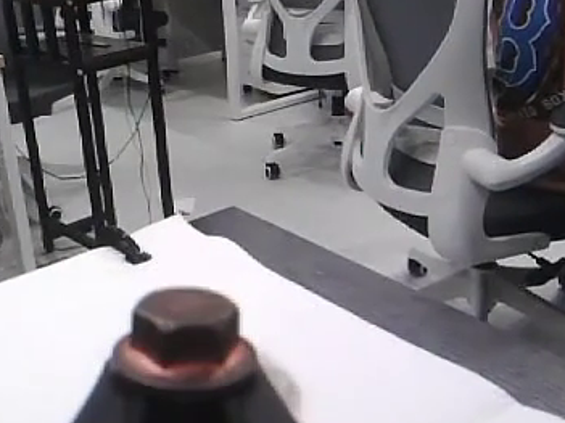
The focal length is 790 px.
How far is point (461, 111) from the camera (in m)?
1.497
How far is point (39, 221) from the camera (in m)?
2.624
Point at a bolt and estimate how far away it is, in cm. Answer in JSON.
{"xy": [181, 324], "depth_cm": 10.2}
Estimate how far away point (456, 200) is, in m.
1.521
